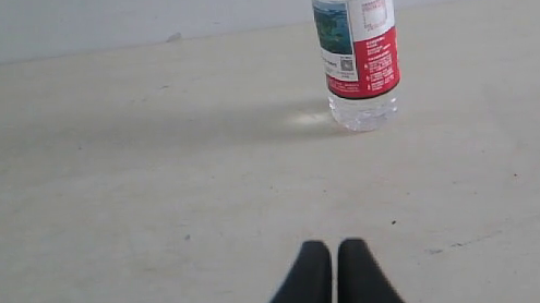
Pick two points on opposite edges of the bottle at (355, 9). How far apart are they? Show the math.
True size ≈ 6.1 cm
Edges: (314, 16), (393, 4)
Apparent size = sqrt((393 - 314)^2 + (16 - 4)^2) = 80 px
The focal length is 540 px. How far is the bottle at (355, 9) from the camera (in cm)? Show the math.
Depth = focal length * true size / apparent size = 540 * 6.1 / 80 = 41.2 cm
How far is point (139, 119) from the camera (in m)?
0.535
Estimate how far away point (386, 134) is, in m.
0.458
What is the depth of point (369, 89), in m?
0.437
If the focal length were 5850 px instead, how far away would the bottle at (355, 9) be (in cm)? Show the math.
Depth = focal length * true size / apparent size = 5850 * 6.1 / 80 = 446.1 cm
